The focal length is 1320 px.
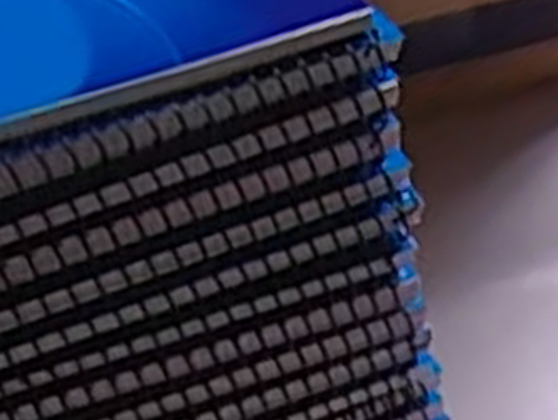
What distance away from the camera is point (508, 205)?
623 mm

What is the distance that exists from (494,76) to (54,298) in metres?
0.422

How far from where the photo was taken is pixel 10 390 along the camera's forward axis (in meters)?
0.310

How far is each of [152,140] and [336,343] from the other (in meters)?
0.090

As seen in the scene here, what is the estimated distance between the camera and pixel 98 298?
1.004ft

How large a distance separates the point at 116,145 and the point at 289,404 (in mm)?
103

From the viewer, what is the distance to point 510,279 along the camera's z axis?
0.583m

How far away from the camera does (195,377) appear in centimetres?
33.4

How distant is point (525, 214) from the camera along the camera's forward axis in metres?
0.620

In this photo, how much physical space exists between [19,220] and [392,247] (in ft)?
0.335

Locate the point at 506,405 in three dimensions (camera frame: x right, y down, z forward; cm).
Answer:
(9.2, 7.9, 53.5)

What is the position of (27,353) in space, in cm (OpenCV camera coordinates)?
(-5.8, 3.3, 30.4)

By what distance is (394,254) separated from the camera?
0.340 meters

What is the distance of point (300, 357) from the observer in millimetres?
348

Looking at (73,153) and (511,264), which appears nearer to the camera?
(73,153)

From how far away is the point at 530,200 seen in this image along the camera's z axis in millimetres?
627

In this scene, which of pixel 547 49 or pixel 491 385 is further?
pixel 547 49

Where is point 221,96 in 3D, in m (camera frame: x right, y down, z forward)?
(-0.013, -0.025, 0.295)

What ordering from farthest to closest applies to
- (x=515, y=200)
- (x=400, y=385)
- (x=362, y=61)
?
(x=515, y=200) > (x=400, y=385) > (x=362, y=61)

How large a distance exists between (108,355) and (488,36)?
39.9 cm

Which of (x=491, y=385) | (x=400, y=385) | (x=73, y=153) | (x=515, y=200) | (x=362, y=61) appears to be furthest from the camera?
(x=515, y=200)

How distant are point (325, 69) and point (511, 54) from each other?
1.282 feet
